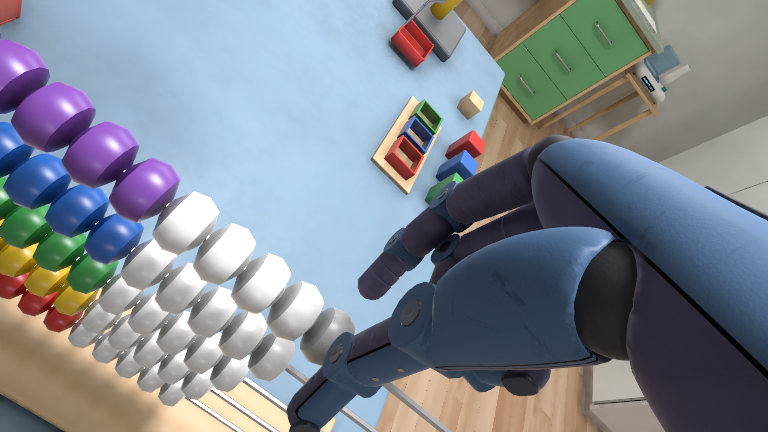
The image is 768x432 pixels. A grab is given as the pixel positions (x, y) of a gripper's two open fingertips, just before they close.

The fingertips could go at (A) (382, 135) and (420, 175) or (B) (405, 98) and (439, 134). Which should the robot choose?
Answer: A

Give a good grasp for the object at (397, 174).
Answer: [[391, 121], [428, 159]]

